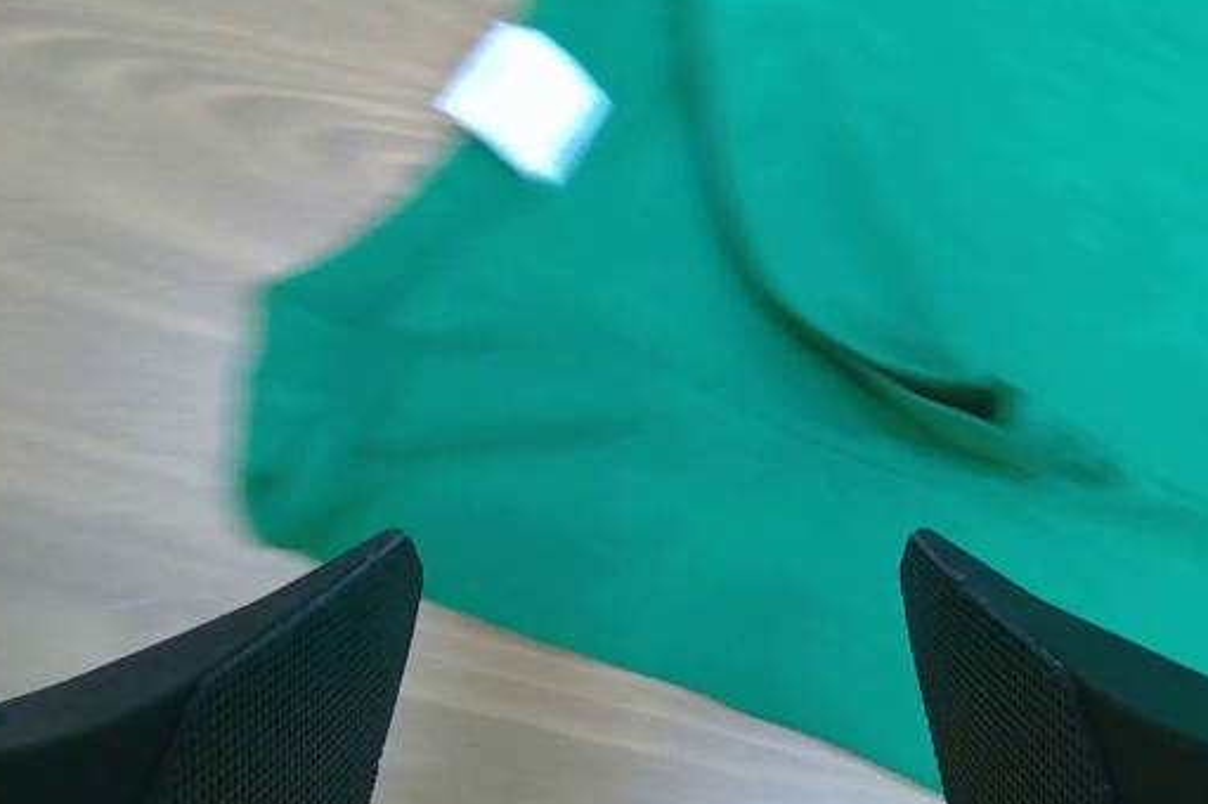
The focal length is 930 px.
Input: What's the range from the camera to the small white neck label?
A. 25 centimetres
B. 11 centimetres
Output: A
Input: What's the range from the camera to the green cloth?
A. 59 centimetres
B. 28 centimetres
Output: B
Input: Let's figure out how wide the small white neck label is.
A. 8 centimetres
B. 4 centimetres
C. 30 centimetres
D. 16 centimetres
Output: B
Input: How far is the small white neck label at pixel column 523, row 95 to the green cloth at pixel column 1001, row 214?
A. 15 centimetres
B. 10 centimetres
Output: A
